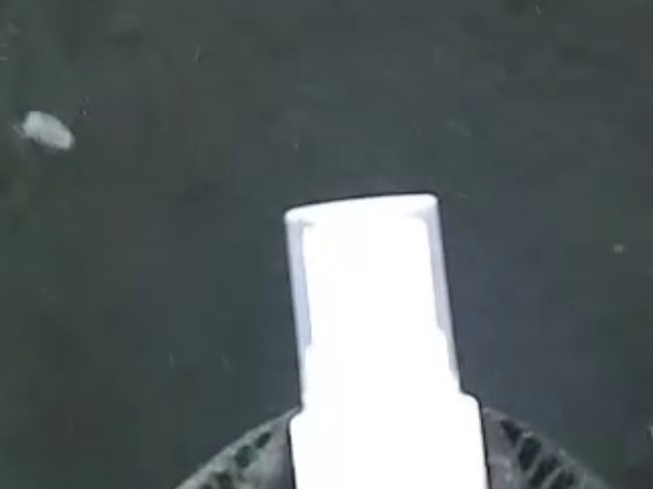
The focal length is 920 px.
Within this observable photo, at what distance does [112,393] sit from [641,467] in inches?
4.90

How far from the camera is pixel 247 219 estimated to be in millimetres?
226

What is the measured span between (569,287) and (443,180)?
40 millimetres

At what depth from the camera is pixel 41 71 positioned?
0.24 metres

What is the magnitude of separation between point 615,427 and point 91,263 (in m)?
0.13

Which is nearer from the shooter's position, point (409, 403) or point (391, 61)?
point (409, 403)

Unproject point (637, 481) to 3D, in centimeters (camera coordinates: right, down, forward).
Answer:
(7.0, 5.3, 19.9)

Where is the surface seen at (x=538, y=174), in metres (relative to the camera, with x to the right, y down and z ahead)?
(0.051, -0.017, 0.220)

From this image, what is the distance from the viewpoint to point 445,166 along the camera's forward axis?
0.732ft

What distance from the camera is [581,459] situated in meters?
0.20

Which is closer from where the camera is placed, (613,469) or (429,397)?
(429,397)

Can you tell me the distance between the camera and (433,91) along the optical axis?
0.23m

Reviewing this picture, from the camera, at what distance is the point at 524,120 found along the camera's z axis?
224mm

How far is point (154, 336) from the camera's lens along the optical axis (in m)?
0.22

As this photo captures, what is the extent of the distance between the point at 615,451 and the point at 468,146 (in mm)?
81

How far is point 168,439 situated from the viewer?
216 millimetres

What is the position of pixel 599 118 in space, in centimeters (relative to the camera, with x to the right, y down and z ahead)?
(6.7, -3.1, 22.3)

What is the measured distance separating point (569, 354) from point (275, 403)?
0.07 m

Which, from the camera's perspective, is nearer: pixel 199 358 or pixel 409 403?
pixel 409 403

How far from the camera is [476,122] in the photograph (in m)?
0.23

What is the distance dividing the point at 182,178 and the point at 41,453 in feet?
0.24
